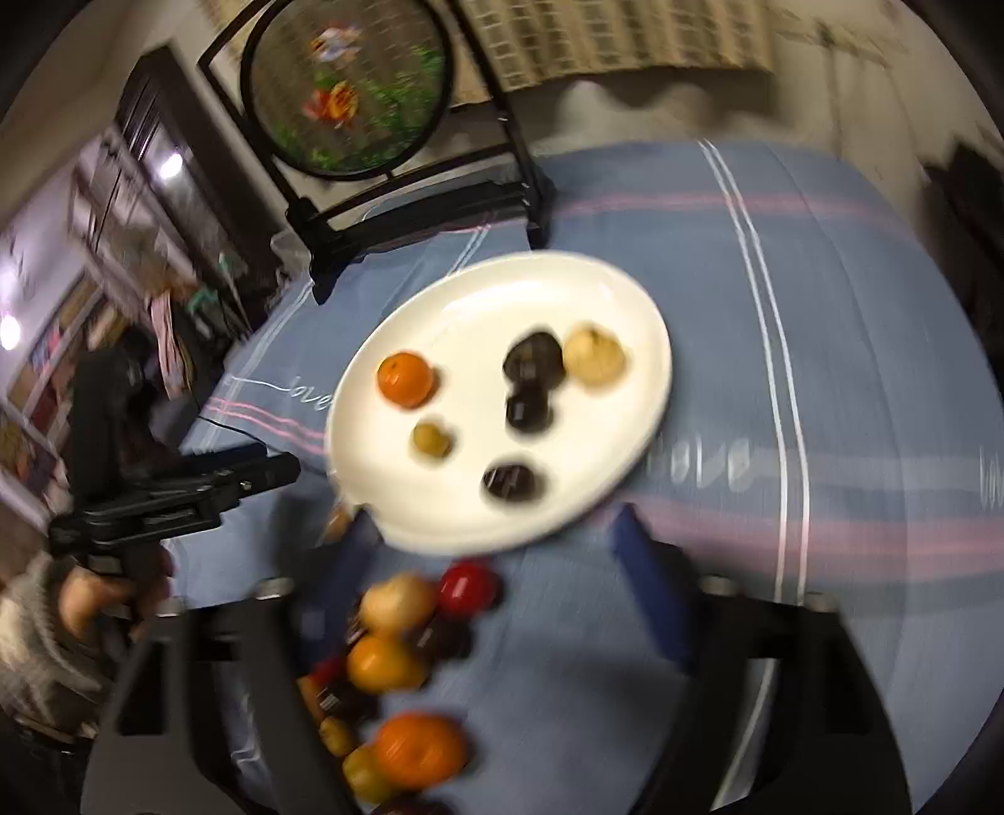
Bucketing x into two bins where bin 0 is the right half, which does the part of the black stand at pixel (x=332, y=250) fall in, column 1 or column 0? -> Column 1
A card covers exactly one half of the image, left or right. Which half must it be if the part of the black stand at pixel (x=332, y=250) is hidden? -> Left
